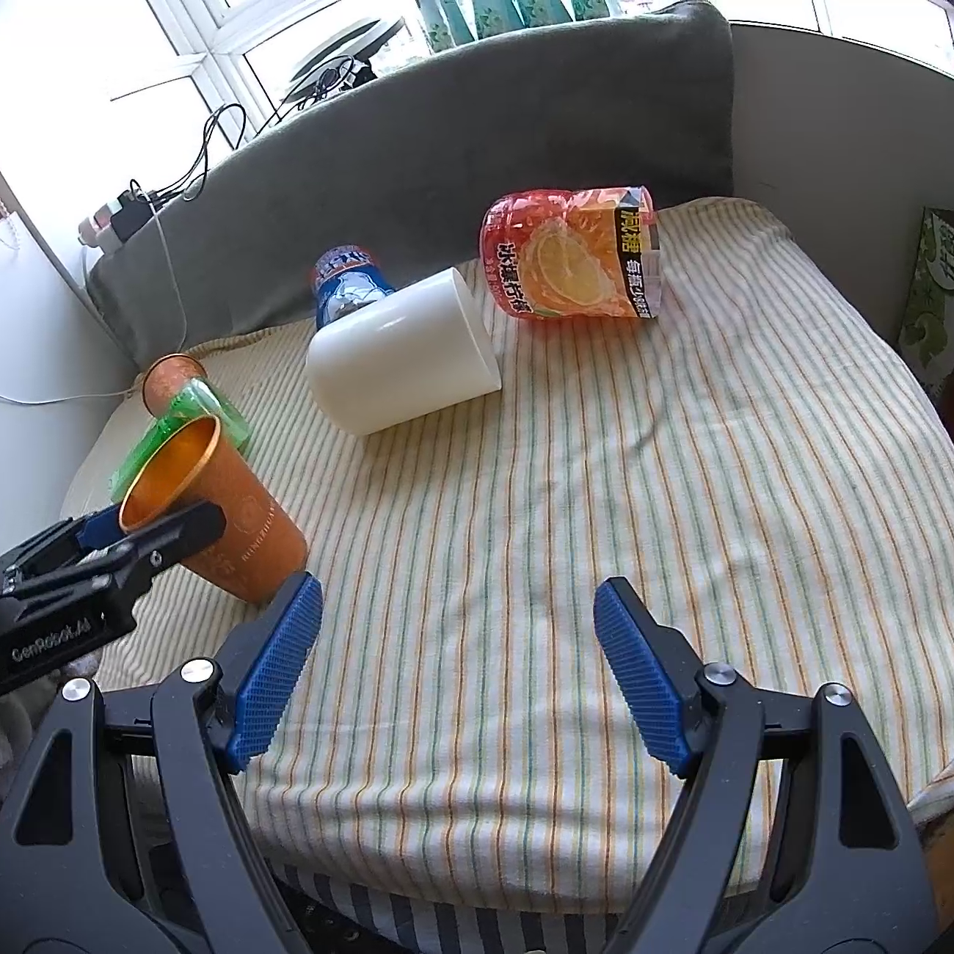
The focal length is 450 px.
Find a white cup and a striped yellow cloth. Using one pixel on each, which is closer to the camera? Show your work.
White cup: at (408, 356), depth ≈ 22.3 cm
Striped yellow cloth: at (743, 455), depth ≈ 17.4 cm
Depths: 17.4 < 22.3
Closer: striped yellow cloth
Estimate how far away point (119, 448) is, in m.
0.450
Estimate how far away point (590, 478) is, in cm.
19.9
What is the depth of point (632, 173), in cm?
33.5
